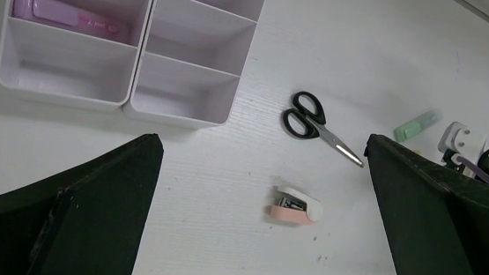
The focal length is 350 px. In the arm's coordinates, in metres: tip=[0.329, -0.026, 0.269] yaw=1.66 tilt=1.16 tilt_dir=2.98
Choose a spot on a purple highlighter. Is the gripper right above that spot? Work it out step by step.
Purple highlighter: pixel (31, 6)
Spot straight below the gripper: (151, 162)
Error right in the image ~ -0.113 m
Error up in the image ~ 0.110 m
Image right, in the arm's axes = (cos(yaw), sin(yaw)) = (cos(1.66), sin(1.66)) = (-0.089, 0.996)
Image up, in the arm's axes = (-sin(yaw), cos(yaw)) = (-0.996, -0.089)
Move = error right * image right + error up * image up = -0.113 * (-0.089, 0.996) + 0.110 * (-0.996, -0.089) = (-0.100, -0.122) m
New position = tip + move = (0.329, -0.026) + (-0.100, -0.122) = (0.229, -0.148) m
Length of the move = sqrt((-0.100)**2 + (-0.122)**2) = 0.158 m
Lined up (within 0.02 m)? 0.158 >= 0.02, so no
